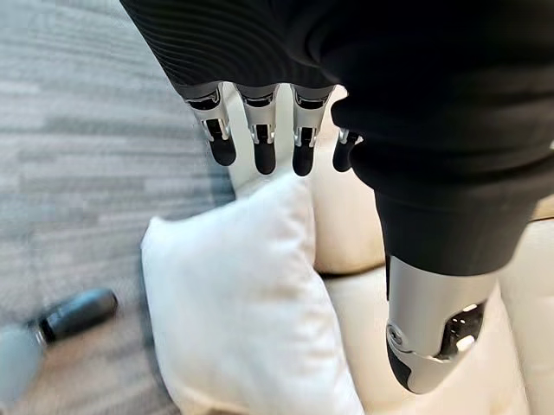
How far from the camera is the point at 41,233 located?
48.3cm

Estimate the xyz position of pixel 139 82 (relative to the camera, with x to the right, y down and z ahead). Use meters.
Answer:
(-0.333, -0.325, 0.627)

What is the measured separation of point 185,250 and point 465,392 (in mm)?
535

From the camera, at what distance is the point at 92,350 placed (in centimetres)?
49.4

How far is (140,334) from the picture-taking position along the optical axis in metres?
0.54

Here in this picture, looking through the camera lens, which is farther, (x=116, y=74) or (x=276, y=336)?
(x=116, y=74)

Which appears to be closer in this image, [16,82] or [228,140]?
[228,140]

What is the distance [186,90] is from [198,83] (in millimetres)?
13

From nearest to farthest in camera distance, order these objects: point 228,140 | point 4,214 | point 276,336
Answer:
point 228,140 → point 276,336 → point 4,214

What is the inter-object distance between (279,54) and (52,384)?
634 mm

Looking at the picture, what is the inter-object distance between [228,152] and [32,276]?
505 millimetres

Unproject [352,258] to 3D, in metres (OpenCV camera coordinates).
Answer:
(0.103, 0.053, 0.401)

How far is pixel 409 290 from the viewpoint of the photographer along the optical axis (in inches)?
2.58

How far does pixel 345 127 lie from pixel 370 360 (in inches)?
16.16

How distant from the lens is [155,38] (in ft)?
0.26

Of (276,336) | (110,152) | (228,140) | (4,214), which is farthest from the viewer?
(110,152)

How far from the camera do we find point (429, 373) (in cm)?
8.2

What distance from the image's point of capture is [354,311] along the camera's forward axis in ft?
1.31

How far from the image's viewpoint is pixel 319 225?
40.4 cm

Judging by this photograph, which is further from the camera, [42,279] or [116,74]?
[116,74]

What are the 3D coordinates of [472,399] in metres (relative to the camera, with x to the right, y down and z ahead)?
(0.332, 0.312, 0.474)

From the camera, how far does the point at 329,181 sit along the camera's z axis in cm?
39.7

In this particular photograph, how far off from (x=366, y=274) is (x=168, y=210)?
448 millimetres
